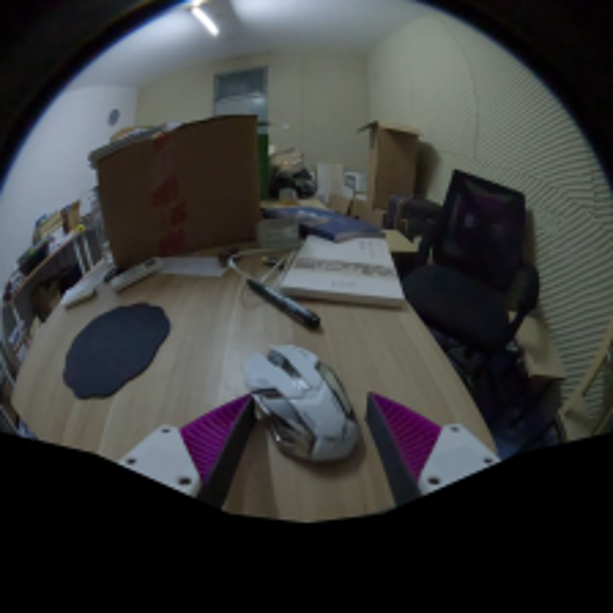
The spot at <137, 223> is 3.9 inches above the tabletop.
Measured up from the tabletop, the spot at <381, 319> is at 0.0 inches.
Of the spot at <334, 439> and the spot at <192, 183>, the spot at <334, 439> is lower.
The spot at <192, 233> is 1.7 inches above the tabletop.
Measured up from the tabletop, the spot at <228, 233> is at 1.0 inches.
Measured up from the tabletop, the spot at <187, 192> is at 5.6 inches.
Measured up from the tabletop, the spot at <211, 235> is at 1.1 inches.
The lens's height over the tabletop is 7.5 inches.
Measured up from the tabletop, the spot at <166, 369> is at 0.0 inches.
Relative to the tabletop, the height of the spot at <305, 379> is 1.9 inches.
